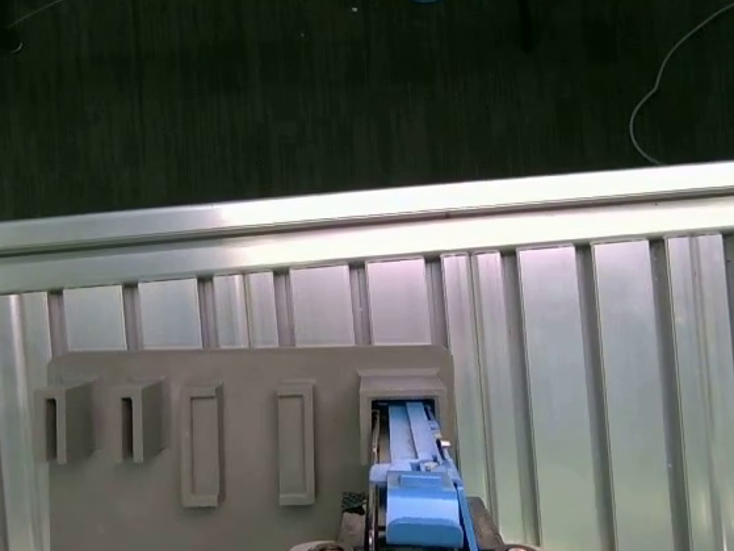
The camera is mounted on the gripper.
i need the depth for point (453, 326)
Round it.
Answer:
27 cm
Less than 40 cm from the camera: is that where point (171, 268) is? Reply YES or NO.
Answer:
YES
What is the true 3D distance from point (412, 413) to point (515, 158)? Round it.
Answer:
100 cm
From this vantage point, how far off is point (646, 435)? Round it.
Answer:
27 cm
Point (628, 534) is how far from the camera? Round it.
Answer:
27 cm
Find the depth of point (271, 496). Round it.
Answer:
26 cm
